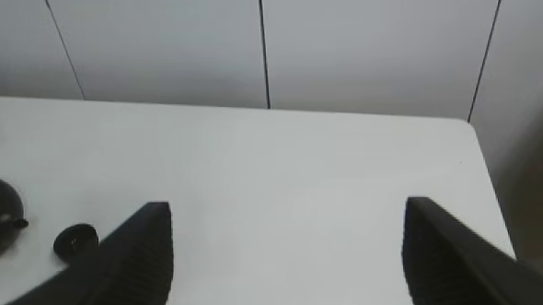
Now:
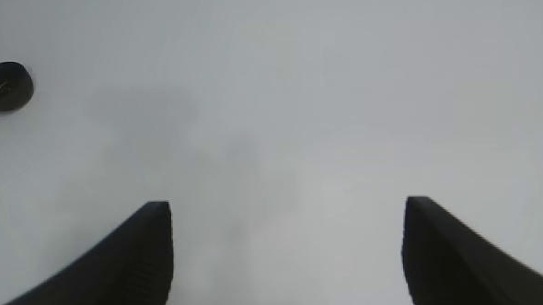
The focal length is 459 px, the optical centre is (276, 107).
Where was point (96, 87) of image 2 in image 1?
hidden
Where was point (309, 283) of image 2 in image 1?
out of view
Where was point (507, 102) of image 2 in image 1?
hidden
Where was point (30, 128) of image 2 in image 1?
hidden
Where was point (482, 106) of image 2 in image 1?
hidden
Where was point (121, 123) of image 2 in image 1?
hidden
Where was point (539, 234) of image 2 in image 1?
out of view
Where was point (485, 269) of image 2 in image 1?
on the gripper
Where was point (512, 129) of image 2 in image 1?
out of view
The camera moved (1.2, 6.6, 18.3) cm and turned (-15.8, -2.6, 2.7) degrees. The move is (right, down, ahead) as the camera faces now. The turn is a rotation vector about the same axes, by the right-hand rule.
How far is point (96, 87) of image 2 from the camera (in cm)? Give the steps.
In image 1: hidden, so can't triangulate
Depth ≈ 44.7 cm
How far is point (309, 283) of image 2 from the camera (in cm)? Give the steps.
In image 1: out of view, so can't triangulate
Depth ≈ 33.5 cm
